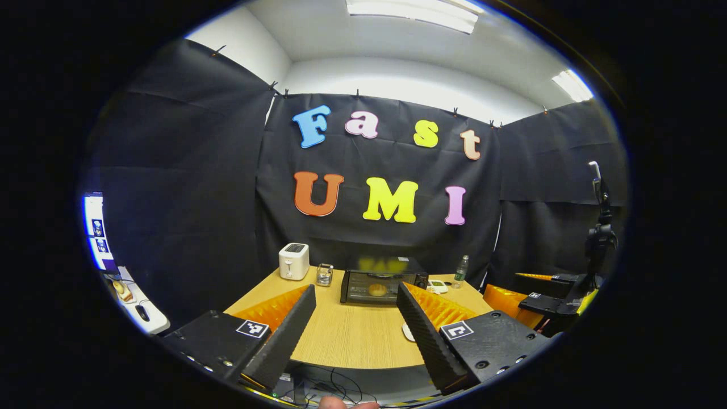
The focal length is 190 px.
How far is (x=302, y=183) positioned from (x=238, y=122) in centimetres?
61.1

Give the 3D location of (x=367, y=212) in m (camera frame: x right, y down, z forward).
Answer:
(0.025, 0.016, 1.089)

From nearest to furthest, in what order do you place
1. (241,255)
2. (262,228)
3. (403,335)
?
1. (403,335)
2. (241,255)
3. (262,228)

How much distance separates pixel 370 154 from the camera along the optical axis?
1073mm

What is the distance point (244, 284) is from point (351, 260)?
30.51 inches

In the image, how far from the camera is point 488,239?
1.051 meters

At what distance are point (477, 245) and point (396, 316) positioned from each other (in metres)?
0.847

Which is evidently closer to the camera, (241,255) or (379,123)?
(241,255)

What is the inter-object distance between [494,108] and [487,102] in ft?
0.295

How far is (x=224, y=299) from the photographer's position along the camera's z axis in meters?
0.698

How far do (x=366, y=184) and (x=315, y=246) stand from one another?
1.744ft

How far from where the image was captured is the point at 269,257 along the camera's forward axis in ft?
3.400

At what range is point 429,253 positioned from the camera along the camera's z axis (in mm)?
1092

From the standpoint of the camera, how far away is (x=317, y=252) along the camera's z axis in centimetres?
107.4

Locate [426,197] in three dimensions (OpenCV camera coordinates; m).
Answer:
(0.397, -0.084, 1.089)

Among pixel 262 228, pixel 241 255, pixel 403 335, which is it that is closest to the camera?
pixel 403 335

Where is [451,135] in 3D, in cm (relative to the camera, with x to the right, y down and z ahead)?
(62.3, -59.5, 107.4)

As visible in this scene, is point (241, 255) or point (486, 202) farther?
point (486, 202)

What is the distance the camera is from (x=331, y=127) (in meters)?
1.058

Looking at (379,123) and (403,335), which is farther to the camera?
(379,123)

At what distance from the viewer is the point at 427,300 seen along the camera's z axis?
0.109 metres

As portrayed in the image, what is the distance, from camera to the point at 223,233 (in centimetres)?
75.8

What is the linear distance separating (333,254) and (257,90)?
4.380 ft
